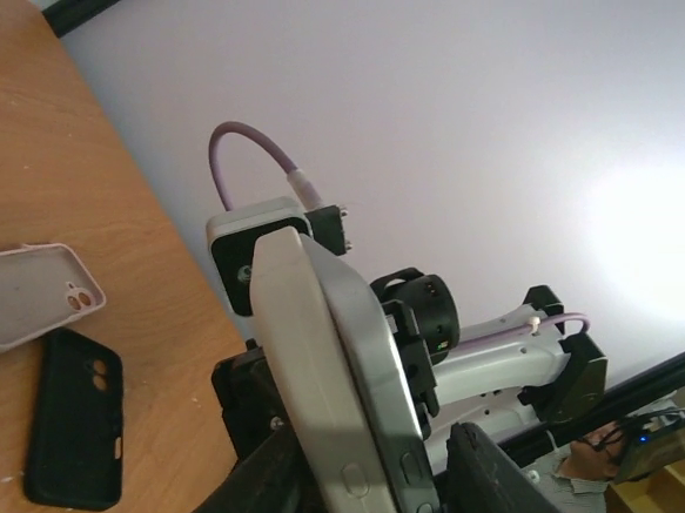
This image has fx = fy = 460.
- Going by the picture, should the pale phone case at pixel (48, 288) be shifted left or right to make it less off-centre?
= right
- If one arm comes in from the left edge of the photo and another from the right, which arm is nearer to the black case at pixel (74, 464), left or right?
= left
